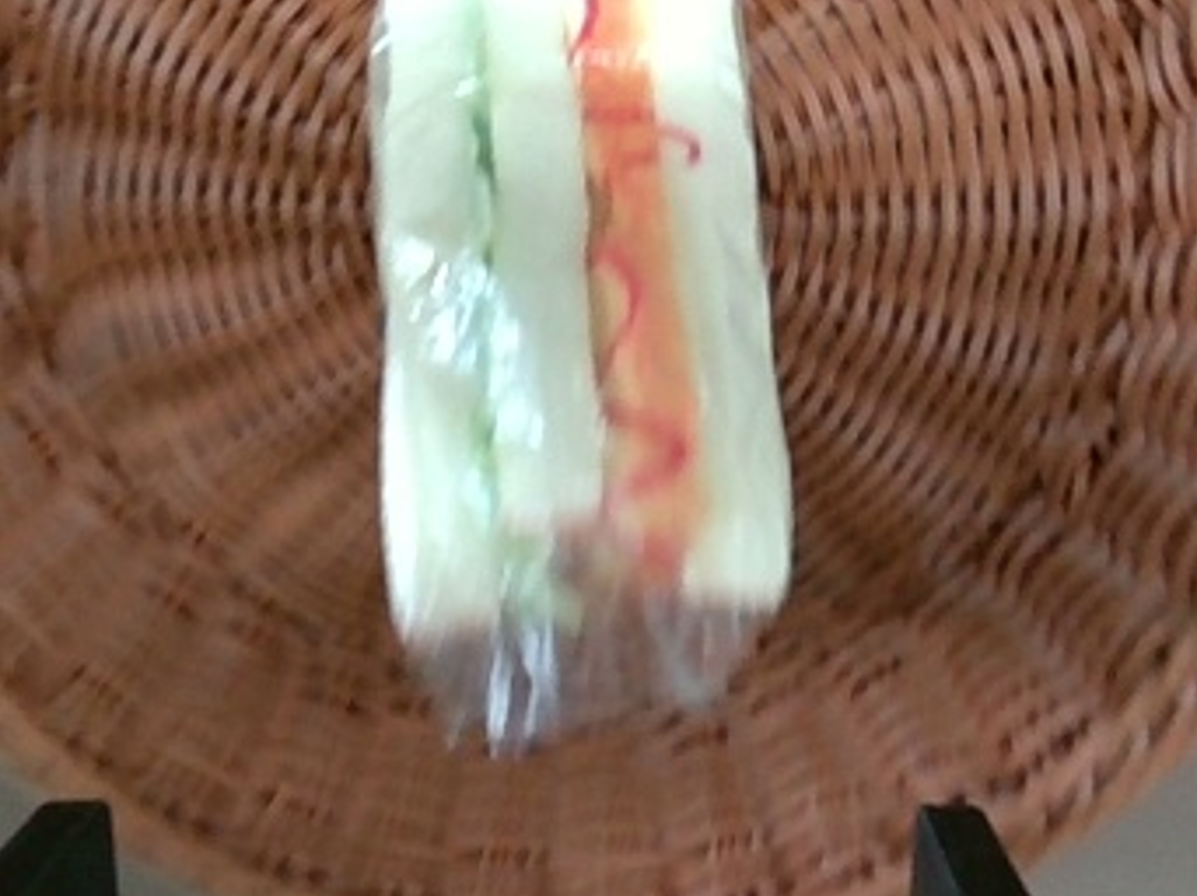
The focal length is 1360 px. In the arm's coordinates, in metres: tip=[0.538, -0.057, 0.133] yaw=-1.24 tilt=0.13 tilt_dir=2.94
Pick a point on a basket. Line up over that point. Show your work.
Basket: at (1146, 236)
Spot straight below the gripper: (552, 701)
Gap right in the image ~ 0.104 m
Gap up in the image ~ 0.053 m
Image right, in the arm's axes = (cos(yaw), sin(yaw)) = (cos(-1.24), sin(-1.24)) = (0.325, -0.946)
Image up, in the arm's axes = (-sin(yaw), cos(yaw)) = (0.946, 0.325)
Move = gap right * image right + gap up * image up = 0.104 * (0.325, -0.946) + 0.053 * (0.946, 0.325) = (0.084, -0.081) m
Target = tip + move = (0.538, -0.057) + (0.084, -0.081) = (0.622, -0.138) m
Distance to move = sqrt(0.084**2 + (-0.081)**2) = 0.117 m
Lined up to begin with (within 0.02 m)? 0.117 >= 0.02, so no
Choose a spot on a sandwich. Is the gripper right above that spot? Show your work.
Sandwich: at (565, 204)
Spot straight below the gripper: (552, 701)
Gap right in the image ~ 0.003 m
Gap up in the image ~ 0.070 m
Image right, in the arm's axes = (cos(yaw), sin(yaw)) = (cos(-1.24), sin(-1.24)) = (0.325, -0.946)
Image up, in the arm's axes = (-sin(yaw), cos(yaw)) = (0.946, 0.325)
Move = gap right * image right + gap up * image up = 0.003 * (0.325, -0.946) + 0.070 * (0.946, 0.325) = (0.067, 0.020) m
Target = tip + move = (0.538, -0.057) + (0.067, 0.020) = (0.605, -0.037) m
Distance to move = sqrt(0.067**2 + 0.020**2) = 0.070 m
Lined up (within 0.02 m)? 0.070 >= 0.02, so no
